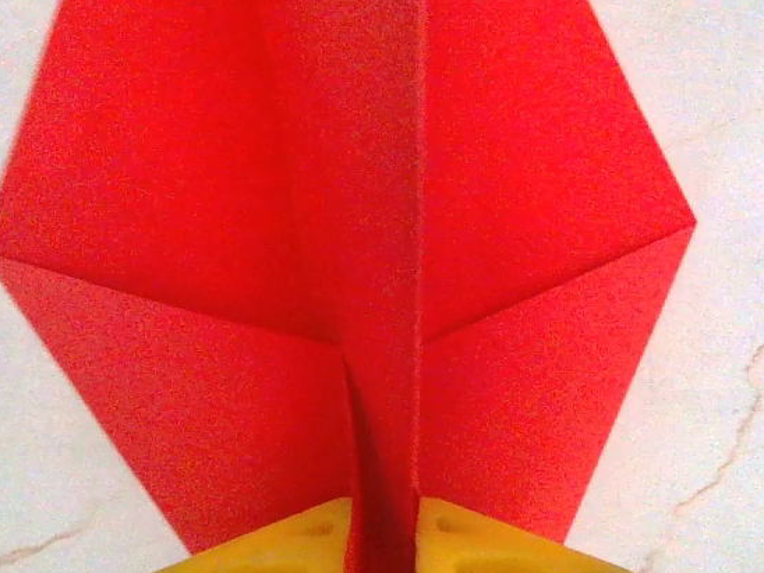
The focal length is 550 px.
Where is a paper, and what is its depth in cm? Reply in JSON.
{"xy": [336, 241], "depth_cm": 10.3}
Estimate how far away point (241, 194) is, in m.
0.107
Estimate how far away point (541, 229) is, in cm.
11.3
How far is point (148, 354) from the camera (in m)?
0.109
